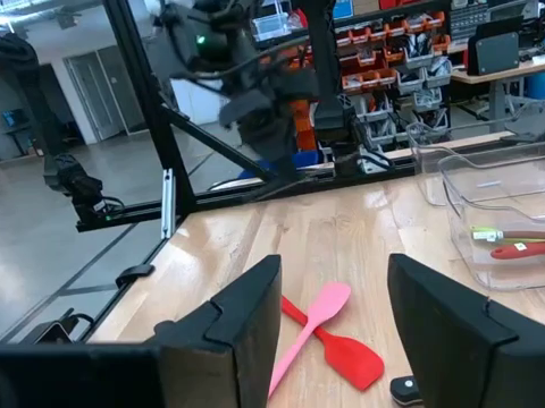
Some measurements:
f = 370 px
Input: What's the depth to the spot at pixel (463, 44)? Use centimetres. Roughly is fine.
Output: about 207 centimetres
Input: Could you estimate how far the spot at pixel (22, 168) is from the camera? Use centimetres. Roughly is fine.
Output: about 552 centimetres
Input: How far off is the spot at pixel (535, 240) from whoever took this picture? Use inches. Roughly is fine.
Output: about 16 inches
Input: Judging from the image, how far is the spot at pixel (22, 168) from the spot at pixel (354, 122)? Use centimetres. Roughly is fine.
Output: about 612 centimetres
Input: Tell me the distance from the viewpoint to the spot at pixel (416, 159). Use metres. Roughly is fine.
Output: about 0.70 metres
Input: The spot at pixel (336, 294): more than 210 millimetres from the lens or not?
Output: yes
